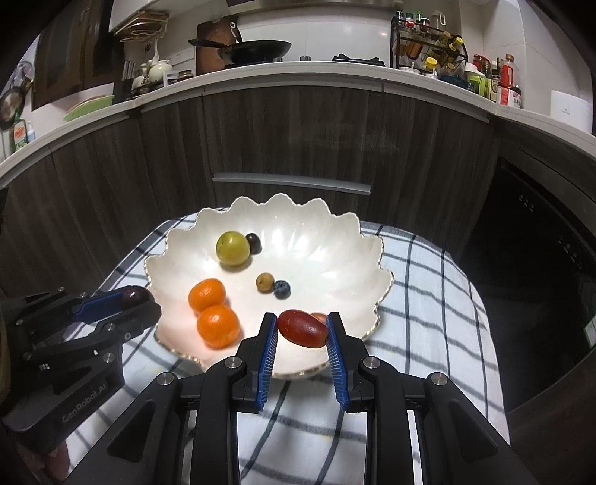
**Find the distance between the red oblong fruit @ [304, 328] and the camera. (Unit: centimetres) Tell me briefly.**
Maybe 10.8 centimeters.

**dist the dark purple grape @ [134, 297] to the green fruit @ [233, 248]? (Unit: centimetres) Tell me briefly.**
Best guess: 16.8 centimeters.

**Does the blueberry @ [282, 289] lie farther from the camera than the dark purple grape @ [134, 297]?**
Yep

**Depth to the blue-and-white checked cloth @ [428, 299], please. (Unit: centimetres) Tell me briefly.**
The depth is 27.1 centimeters.

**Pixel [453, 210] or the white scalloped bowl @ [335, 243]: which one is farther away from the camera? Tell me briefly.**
Pixel [453, 210] is further away.

